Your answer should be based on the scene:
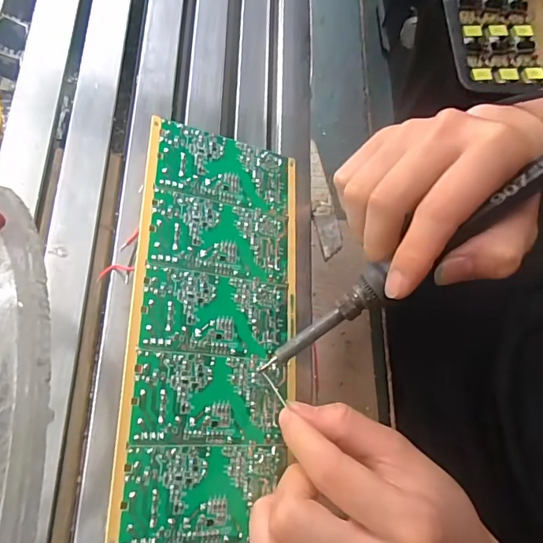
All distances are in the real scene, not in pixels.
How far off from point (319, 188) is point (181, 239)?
0.498 feet

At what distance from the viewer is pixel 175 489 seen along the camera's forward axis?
8.33 inches

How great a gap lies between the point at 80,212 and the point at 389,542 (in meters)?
0.219

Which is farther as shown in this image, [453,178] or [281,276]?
[281,276]

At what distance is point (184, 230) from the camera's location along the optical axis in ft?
0.808

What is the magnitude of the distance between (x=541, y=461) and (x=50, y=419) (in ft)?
1.239

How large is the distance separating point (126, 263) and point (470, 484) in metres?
0.340

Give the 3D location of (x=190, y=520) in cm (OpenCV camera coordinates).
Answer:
(-3.8, 11.5, 21.2)

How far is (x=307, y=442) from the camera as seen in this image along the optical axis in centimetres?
21.4

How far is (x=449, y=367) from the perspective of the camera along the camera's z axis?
16.54 inches

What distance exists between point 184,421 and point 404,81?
722 mm

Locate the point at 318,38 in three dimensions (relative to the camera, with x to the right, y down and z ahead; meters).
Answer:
(0.042, -0.209, 0.406)

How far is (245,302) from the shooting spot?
0.254m

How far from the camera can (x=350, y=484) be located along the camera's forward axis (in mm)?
198

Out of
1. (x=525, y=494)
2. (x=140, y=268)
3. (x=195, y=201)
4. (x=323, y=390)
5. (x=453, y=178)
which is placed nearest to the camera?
(x=453, y=178)

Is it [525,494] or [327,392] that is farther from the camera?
[525,494]

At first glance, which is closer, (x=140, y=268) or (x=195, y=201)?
(x=140, y=268)

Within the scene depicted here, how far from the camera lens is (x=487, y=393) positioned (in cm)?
41.1

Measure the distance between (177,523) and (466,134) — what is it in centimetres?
22.2

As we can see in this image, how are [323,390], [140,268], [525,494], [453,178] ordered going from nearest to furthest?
[453,178] → [140,268] → [323,390] → [525,494]

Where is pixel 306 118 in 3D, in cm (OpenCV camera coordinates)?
(2.5, -10.9, 32.3)

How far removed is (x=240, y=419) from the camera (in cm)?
23.6

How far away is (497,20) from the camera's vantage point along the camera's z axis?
2.586 ft
